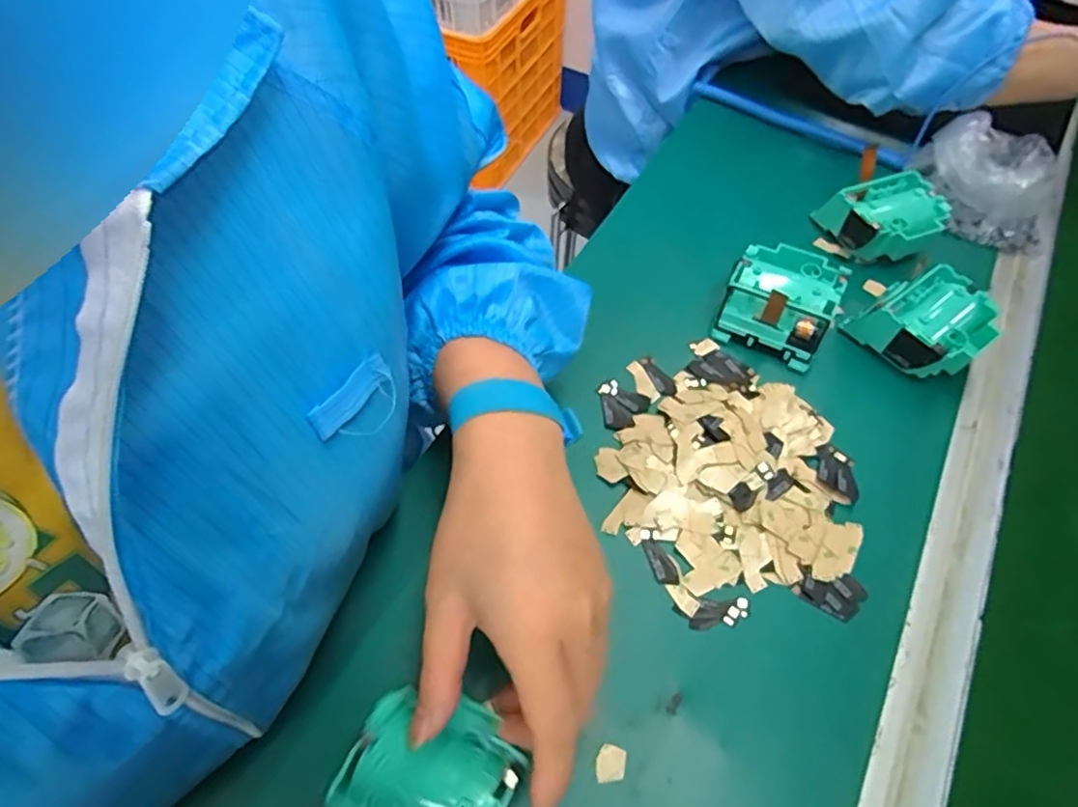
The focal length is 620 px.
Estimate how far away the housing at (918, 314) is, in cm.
44.5
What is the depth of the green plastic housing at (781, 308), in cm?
45.3
